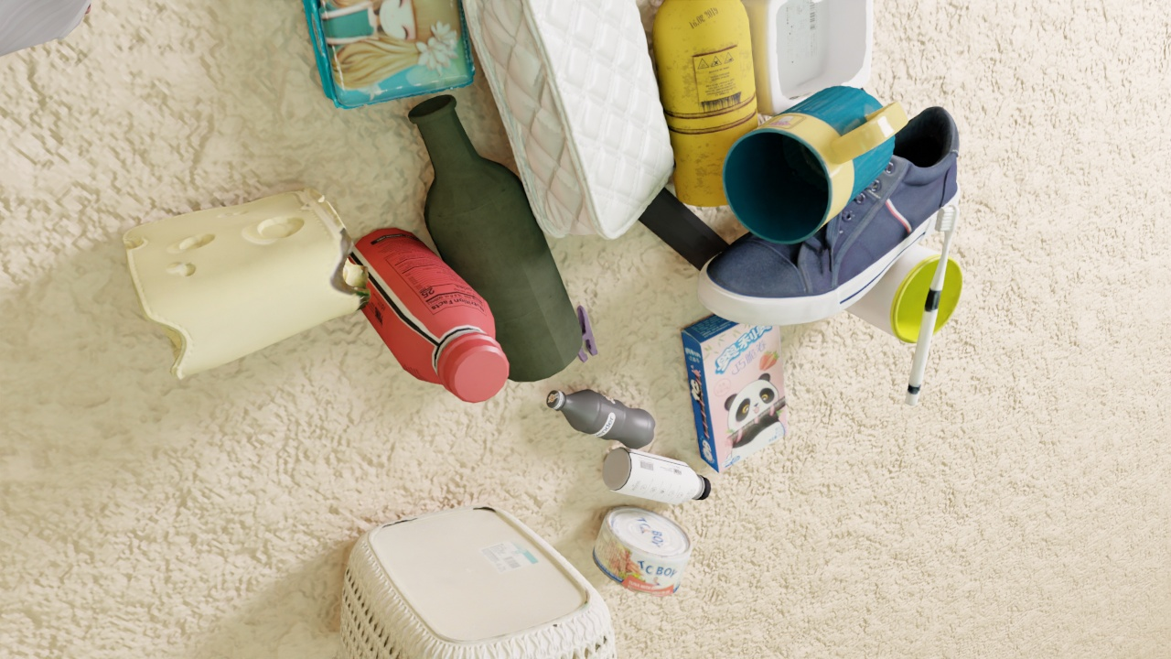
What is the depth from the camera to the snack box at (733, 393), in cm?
78.2
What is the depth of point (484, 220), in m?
0.543
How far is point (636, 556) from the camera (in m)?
0.749
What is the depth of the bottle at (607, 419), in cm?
71.3
